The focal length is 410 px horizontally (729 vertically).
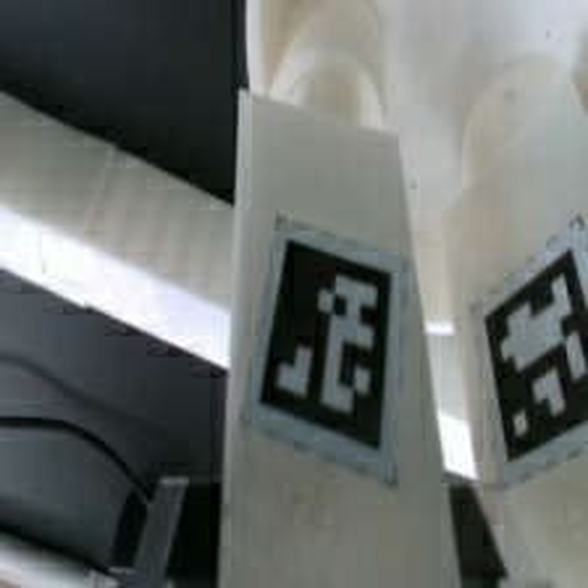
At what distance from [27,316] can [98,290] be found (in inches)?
3.81

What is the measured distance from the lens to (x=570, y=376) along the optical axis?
0.282 ft

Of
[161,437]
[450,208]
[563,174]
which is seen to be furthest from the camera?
[161,437]

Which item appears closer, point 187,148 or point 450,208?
point 450,208

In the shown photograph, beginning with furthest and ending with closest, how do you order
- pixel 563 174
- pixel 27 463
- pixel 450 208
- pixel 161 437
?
pixel 27 463, pixel 161 437, pixel 450 208, pixel 563 174

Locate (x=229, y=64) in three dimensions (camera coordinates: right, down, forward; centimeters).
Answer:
(-2.3, -4.3, 14.0)

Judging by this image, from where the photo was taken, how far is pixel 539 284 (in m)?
0.09

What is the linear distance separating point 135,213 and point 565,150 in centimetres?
13.3

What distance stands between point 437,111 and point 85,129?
0.13 meters

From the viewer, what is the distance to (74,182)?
150 millimetres

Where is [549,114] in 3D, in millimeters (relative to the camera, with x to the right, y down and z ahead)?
(60, -24, 100)

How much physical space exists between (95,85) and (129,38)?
0.02 meters

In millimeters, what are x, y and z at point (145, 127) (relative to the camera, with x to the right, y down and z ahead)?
(-57, -34, 156)

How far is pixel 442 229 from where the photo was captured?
0.12 m

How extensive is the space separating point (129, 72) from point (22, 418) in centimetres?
18.6

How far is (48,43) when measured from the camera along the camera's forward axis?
0.481ft

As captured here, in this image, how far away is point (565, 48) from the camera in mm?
113

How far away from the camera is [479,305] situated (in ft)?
0.35

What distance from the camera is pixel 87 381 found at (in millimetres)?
237

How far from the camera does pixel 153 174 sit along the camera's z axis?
160 mm

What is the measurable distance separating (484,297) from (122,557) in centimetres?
29.1

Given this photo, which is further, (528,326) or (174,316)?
(174,316)

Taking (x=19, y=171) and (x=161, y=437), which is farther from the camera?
(x=161, y=437)
